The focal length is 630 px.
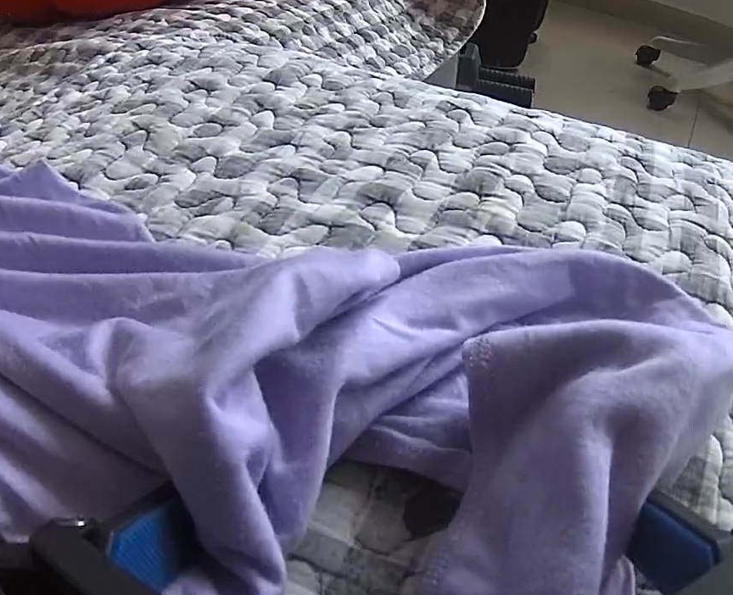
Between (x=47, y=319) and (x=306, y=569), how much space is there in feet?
0.358

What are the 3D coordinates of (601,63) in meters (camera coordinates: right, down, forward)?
(0.599, -0.618, 1.487)

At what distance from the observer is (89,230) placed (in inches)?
8.72

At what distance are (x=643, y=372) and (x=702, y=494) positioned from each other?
63 mm

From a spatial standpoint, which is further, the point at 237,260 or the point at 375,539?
the point at 237,260

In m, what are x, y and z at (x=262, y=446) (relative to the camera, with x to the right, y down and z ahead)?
(-0.021, 0.030, 0.125)

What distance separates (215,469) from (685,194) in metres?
0.251

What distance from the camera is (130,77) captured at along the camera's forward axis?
35.4 centimetres

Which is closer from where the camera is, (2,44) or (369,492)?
(369,492)

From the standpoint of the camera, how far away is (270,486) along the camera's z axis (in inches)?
5.17

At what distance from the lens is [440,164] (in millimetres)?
283

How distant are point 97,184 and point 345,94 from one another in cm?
14.2

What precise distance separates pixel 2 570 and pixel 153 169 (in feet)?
0.775

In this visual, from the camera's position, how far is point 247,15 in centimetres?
51.6

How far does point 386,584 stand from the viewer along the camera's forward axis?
0.137 m

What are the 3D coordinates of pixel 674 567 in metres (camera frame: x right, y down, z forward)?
(0.054, 0.048, 0.095)

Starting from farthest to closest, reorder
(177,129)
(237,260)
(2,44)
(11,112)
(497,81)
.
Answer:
(497,81) > (2,44) > (11,112) > (177,129) > (237,260)

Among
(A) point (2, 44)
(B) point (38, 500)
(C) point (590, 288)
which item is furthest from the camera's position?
(A) point (2, 44)

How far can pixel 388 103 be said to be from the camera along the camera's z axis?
32.8cm

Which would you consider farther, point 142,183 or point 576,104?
point 576,104

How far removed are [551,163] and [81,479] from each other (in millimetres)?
242

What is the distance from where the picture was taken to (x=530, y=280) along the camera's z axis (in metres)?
0.173

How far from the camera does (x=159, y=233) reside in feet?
0.814
